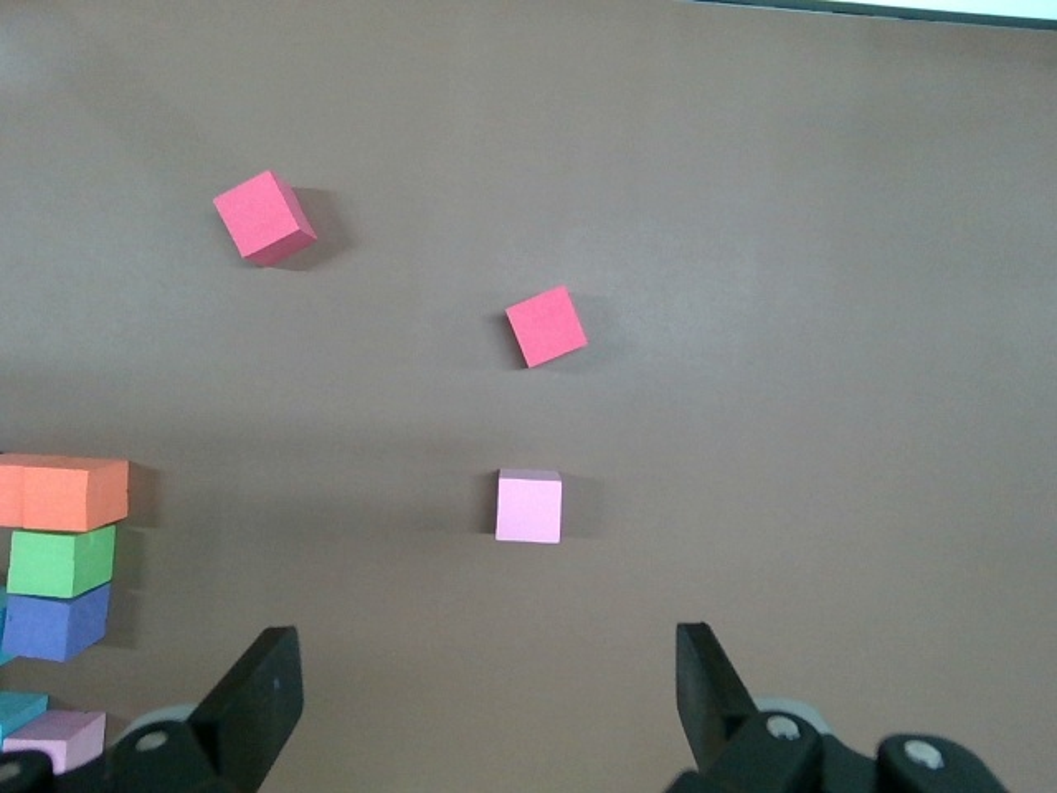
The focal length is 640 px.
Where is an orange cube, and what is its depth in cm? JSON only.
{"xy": [71, 494], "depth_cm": 58.9}
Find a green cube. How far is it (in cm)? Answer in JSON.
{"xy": [53, 565], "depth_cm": 59.6}
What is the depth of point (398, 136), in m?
0.634
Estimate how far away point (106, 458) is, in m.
0.651
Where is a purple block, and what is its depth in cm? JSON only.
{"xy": [50, 628], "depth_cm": 60.3}
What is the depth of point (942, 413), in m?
0.660
